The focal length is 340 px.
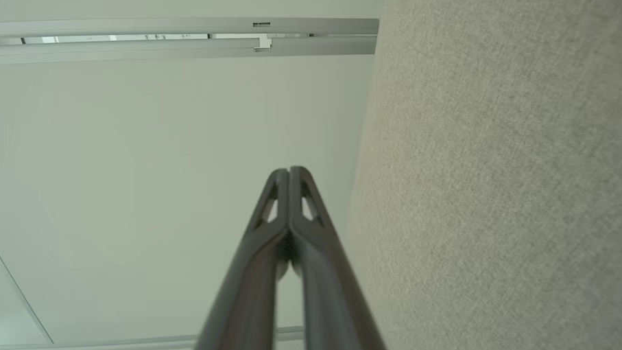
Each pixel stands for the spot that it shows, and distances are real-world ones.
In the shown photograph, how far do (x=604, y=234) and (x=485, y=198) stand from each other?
0.064m

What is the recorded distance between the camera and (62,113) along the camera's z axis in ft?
1.977

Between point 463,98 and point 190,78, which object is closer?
point 463,98

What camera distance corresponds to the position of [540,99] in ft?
0.520

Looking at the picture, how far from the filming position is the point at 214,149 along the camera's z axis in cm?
69.4

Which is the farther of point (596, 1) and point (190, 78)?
point (190, 78)

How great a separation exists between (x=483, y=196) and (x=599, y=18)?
0.101m

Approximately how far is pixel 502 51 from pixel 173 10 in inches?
21.54

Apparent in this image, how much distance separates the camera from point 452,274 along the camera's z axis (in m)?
0.235

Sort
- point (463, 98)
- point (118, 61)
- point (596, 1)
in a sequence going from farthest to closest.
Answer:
1. point (118, 61)
2. point (463, 98)
3. point (596, 1)

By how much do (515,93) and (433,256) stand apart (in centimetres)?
13.0

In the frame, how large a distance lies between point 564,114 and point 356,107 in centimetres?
57.3

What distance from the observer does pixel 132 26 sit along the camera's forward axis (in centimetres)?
54.0

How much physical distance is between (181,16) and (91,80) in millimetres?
212

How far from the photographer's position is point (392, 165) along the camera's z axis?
0.318 metres

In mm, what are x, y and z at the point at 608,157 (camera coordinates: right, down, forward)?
(110, -7, 132)

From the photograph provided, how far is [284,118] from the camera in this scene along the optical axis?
68.8 centimetres

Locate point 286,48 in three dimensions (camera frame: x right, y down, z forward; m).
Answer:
(-0.046, -0.234, 0.608)

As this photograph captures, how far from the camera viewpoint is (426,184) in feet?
0.848

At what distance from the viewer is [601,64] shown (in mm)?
131

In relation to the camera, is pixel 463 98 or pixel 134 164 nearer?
pixel 463 98

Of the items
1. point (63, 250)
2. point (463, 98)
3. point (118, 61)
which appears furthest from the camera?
point (63, 250)

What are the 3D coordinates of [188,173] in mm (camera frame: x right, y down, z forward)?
(-269, -2, 714)
